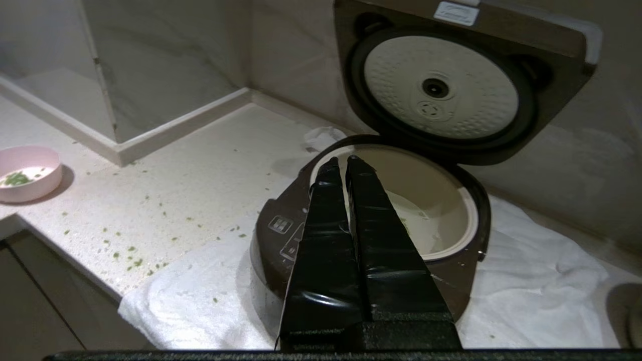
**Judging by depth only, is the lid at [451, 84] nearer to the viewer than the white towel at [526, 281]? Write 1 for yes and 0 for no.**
1

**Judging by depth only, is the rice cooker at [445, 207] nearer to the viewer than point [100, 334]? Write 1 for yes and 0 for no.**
1

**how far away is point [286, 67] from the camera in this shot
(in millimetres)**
847 millimetres

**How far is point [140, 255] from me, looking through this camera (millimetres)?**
509 millimetres

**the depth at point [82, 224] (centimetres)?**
53.5 centimetres

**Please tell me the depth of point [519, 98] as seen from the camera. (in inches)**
13.2 inches

